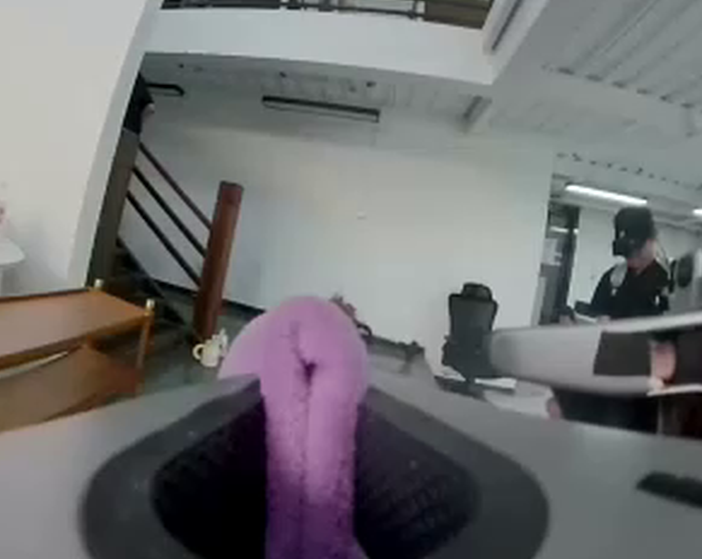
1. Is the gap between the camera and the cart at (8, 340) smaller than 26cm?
Nope.
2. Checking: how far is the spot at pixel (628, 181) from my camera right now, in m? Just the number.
4.048
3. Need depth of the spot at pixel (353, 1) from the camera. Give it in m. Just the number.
2.475
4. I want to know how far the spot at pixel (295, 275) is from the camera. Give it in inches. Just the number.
145.2
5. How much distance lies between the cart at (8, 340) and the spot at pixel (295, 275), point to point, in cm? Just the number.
312.2
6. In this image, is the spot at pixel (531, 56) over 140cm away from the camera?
Yep.
